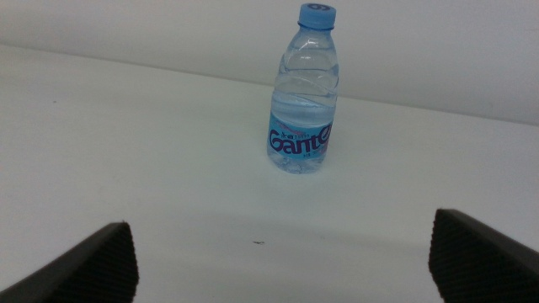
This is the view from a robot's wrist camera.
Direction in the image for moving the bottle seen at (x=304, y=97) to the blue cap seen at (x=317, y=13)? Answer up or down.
up

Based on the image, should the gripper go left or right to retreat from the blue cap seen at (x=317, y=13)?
left

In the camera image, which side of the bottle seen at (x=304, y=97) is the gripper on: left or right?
left

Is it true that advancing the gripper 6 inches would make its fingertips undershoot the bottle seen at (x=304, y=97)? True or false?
true

